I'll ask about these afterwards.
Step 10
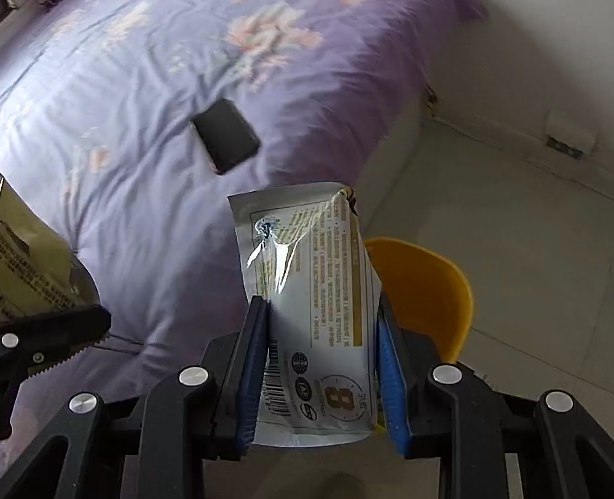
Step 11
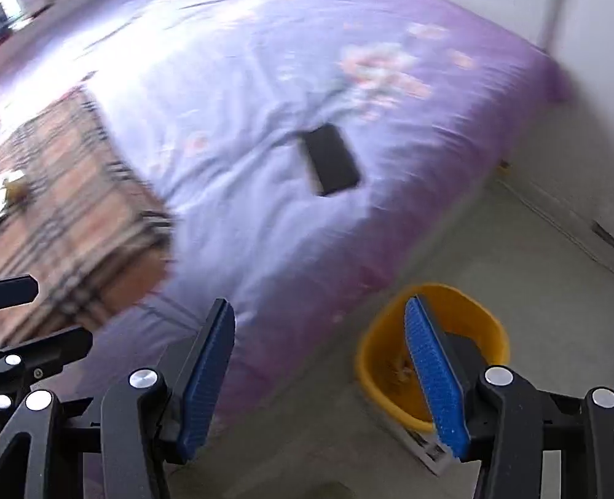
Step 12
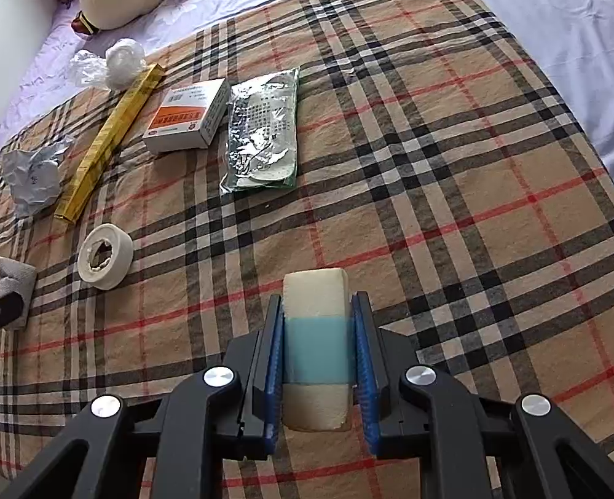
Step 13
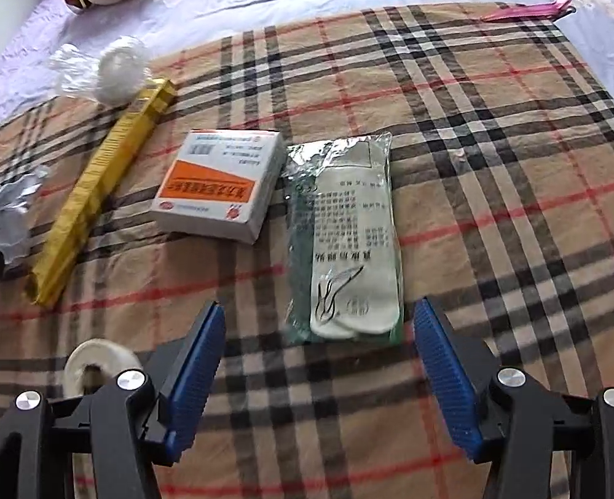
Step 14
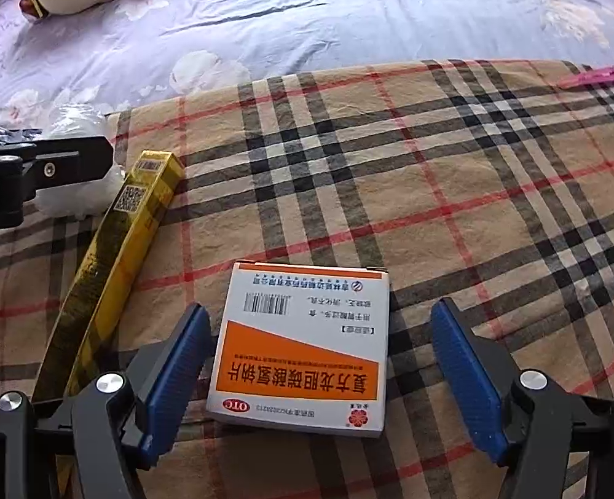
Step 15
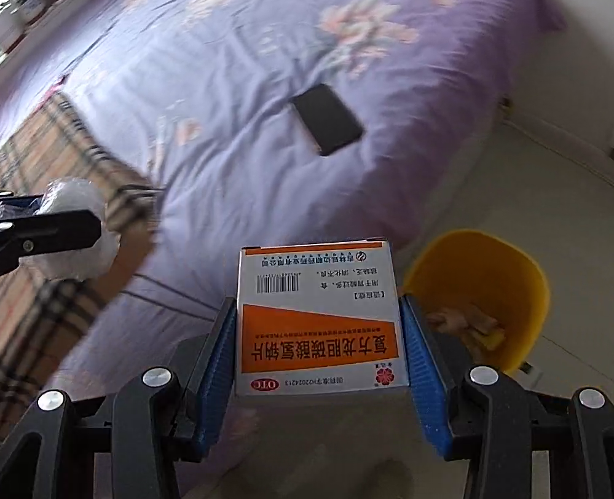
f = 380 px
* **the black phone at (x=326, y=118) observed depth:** 56.6 cm
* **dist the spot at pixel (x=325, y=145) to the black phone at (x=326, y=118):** 5.6 cm
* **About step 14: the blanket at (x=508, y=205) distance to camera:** 14.1 cm
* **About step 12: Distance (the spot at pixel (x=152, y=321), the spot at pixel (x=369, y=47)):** 21.7 cm
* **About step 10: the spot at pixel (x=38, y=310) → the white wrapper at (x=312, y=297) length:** 11.3 cm
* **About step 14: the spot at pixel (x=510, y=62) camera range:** 18.3 cm
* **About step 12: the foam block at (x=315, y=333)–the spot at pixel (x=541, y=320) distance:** 9.5 cm
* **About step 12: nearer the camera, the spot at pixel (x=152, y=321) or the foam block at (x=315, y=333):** the foam block at (x=315, y=333)
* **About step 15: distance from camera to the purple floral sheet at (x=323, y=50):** 65.9 cm
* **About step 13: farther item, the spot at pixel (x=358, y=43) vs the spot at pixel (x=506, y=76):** the spot at pixel (x=358, y=43)
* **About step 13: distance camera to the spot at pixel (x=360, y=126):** 18.0 cm
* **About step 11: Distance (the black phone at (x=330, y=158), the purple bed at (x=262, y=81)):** 30.9 cm
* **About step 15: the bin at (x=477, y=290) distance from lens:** 66.2 cm
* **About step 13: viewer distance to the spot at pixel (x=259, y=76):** 21.2 cm
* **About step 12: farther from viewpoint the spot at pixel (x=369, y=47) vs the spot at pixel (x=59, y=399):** the spot at pixel (x=369, y=47)
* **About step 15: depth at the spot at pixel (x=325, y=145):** 54.2 cm
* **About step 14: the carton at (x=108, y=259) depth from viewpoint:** 13.0 cm
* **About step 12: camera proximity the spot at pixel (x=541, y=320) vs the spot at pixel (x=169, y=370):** the spot at pixel (x=541, y=320)
